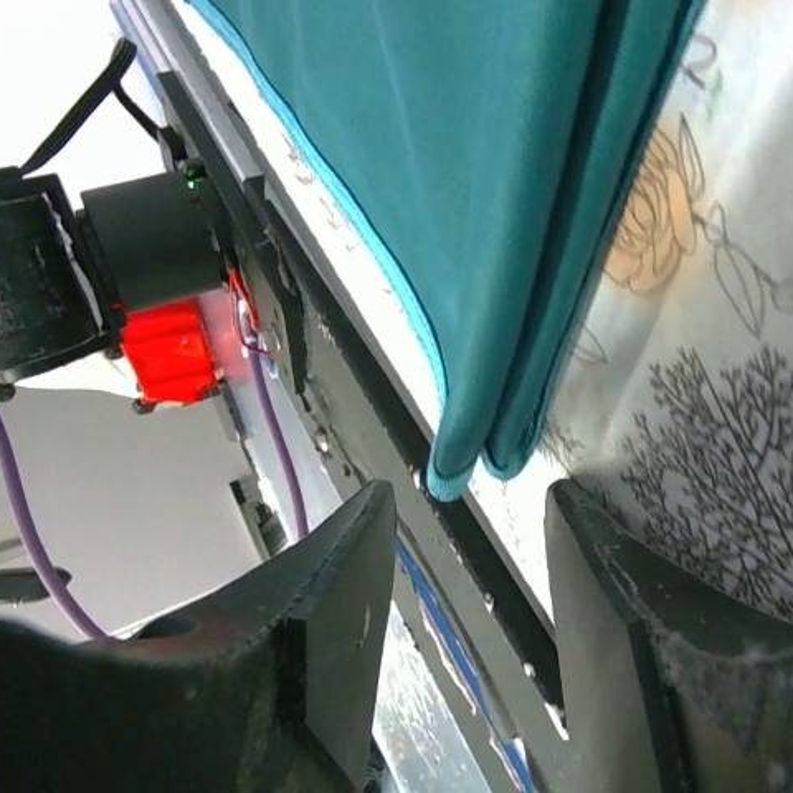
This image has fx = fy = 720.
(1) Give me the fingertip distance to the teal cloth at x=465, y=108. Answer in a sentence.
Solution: The gap is 0.074 m.
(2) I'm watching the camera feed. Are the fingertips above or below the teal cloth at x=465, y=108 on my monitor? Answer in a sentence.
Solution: In the photo, the fingertips are below the teal cloth at x=465, y=108.
